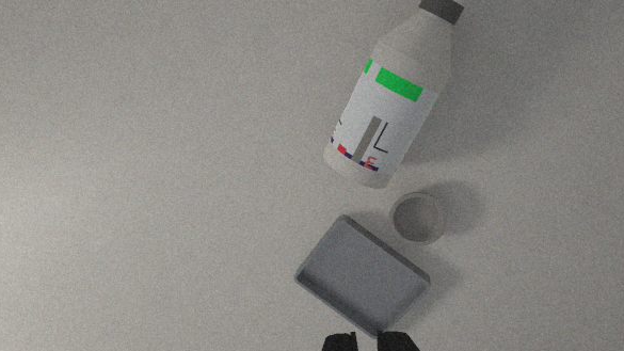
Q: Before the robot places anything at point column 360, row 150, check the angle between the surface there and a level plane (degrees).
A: 5°
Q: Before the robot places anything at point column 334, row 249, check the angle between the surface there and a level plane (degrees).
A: 0°
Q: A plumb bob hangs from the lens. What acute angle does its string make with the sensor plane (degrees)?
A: 67°
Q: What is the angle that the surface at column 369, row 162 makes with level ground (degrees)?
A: 15°
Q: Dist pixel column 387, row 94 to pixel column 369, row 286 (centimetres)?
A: 21 cm
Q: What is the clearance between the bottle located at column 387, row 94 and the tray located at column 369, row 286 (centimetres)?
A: 6 cm
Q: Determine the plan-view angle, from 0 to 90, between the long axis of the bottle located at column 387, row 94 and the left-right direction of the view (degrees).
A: 65°
